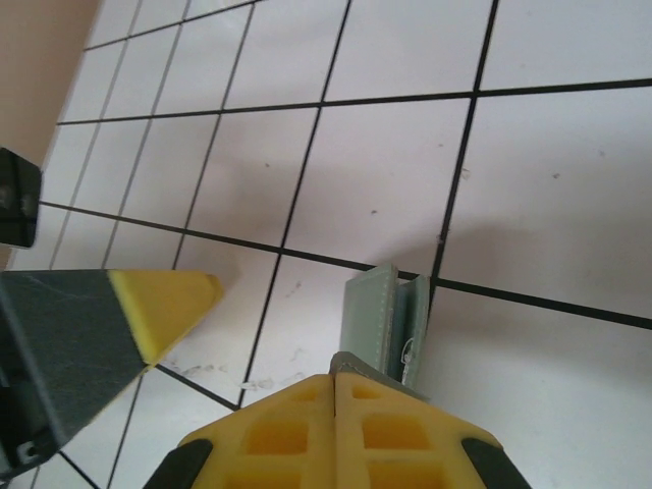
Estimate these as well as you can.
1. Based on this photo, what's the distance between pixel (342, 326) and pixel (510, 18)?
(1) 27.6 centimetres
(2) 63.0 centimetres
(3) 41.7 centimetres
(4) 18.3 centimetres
(4)
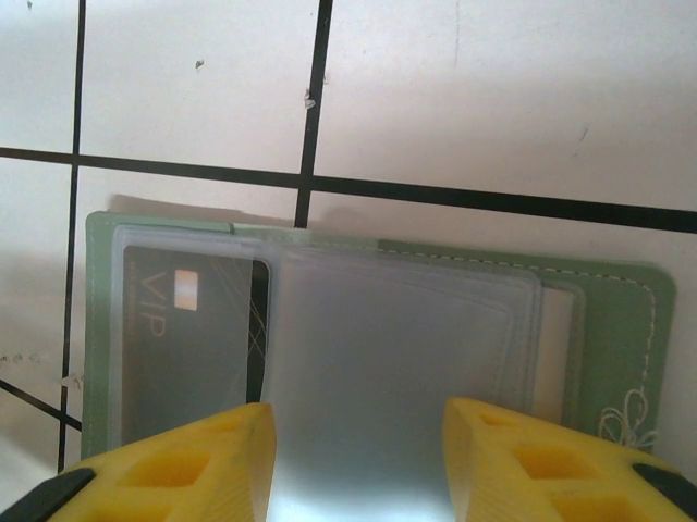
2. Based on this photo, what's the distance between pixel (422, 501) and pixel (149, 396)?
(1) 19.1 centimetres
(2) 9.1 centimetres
(2)
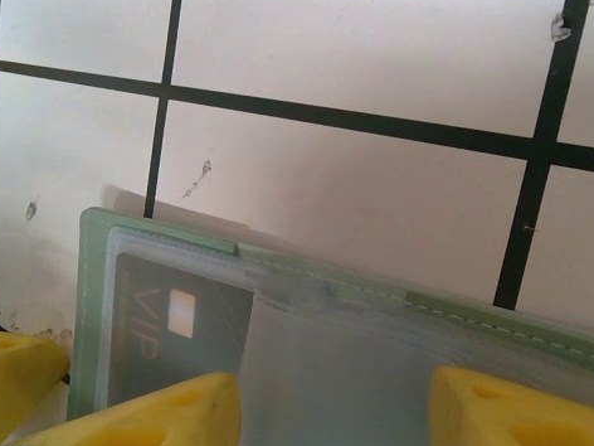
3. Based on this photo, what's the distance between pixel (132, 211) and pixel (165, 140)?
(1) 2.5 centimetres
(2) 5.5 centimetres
(1)
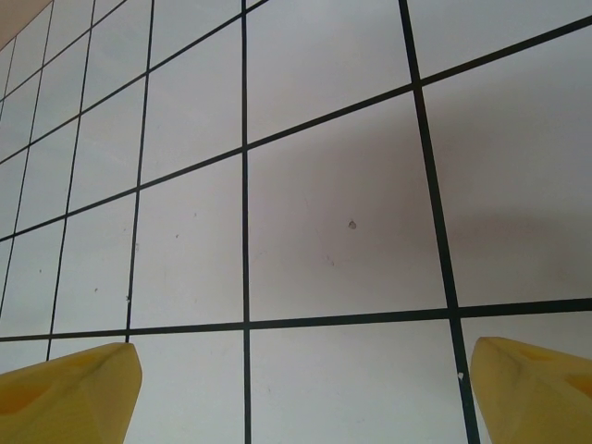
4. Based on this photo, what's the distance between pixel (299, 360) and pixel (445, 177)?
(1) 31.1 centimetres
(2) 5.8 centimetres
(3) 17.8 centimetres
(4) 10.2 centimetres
(4)
